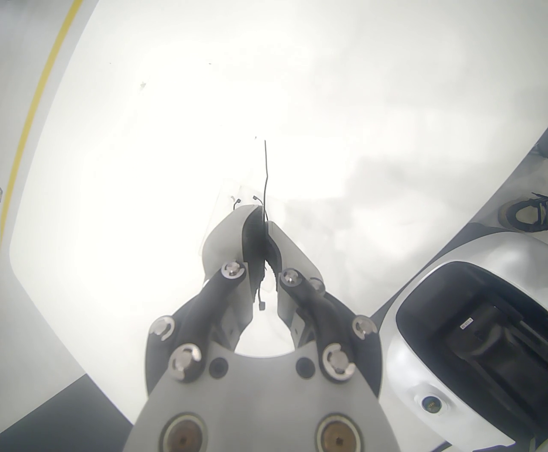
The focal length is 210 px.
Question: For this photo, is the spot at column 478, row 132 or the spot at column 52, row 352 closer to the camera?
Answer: The spot at column 478, row 132

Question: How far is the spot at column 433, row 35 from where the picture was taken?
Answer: Roughly 179 millimeters

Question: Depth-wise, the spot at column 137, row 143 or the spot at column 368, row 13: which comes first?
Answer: The spot at column 368, row 13

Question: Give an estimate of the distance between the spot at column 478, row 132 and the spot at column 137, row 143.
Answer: Roughly 403 millimeters

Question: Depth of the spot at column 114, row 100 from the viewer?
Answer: Roughly 288 millimeters

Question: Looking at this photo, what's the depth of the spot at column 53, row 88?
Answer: Roughly 1262 millimeters

